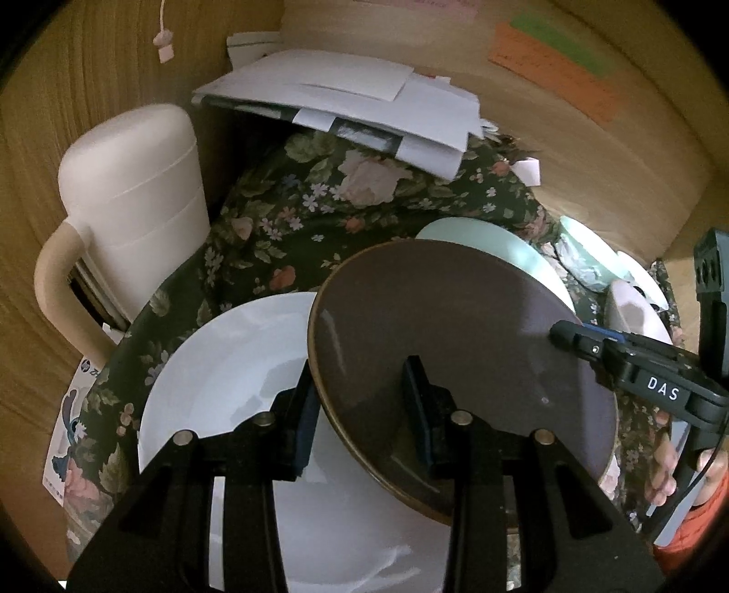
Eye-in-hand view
Question: How far does the camera sit from the spot at pixel <312, 323> (mm)? Tell me briefly.
Answer: Maybe 120 mm.

Question: Find the depth of the spot at pixel <361, 457>. (in mm) Answer in a sentence.
Answer: The depth is 81 mm.

Question: how far past the spot at pixel <206, 81> is the spot at pixel <578, 308>, depth-wise
(in mm) Tell me briefly.
Answer: Roughly 110 mm farther from the camera.

Question: Seen from the camera, which is farther off, the spot at pixel <550, 252> or the spot at pixel <164, 406>? Answer in a sentence.
Answer: My answer is the spot at pixel <550, 252>.

Question: Tell me the distance from the viewpoint to the spot at pixel <541, 100>. (in mm) Tell me briefly.
Answer: Approximately 244 mm.

Question: Estimate how far the spot at pixel <361, 457> lies from the spot at pixel <550, 252> in the physical scene. (in mm) Tell me briefly.
Answer: roughly 405 mm

Question: Can you measure the spot at pixel <578, 308> to the spot at pixel <541, 100> (mm)? Tell me briefly.
Answer: ~272 mm

